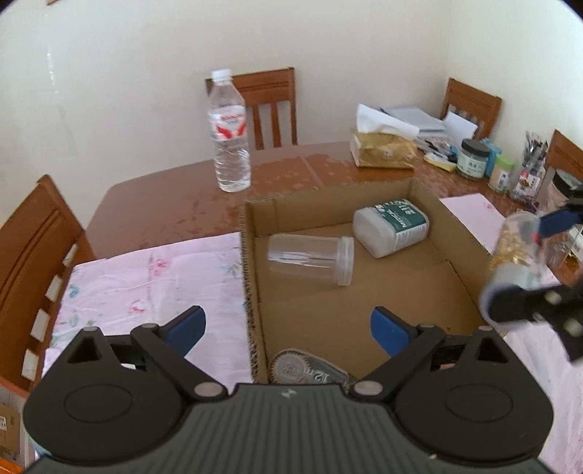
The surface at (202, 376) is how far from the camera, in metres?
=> 0.065 m
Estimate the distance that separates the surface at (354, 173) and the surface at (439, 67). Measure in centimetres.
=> 130.3 cm
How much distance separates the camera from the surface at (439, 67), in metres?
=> 1.132 m
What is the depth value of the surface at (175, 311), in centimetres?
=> 29.0 cm
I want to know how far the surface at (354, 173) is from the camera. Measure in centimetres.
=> 51.5 cm
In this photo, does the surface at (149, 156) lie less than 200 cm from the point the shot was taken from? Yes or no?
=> Yes
